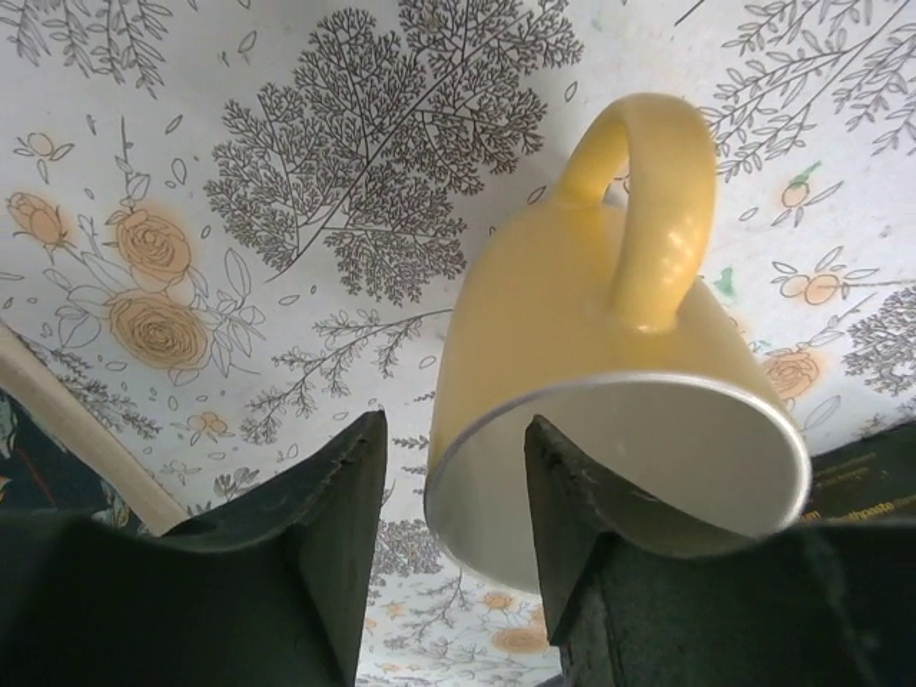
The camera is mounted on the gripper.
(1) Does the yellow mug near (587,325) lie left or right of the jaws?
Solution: right
